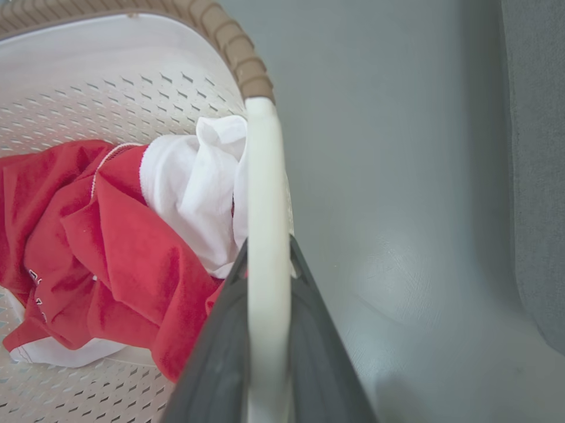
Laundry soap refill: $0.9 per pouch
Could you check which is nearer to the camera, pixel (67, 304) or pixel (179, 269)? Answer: pixel (179, 269)
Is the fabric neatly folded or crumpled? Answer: Crumpled
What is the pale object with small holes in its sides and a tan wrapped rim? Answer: It is a basket.
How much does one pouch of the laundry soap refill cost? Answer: $0.9
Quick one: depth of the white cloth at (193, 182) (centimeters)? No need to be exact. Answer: 16
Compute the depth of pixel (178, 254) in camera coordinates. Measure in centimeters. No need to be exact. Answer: 16
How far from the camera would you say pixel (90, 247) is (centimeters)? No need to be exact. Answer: 17
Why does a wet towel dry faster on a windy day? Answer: Wind carries away the moist air near the towel, so water evaporates from it more quickly.
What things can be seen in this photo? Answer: A basket, red and white cloth, dark gripper fingers, a grey object
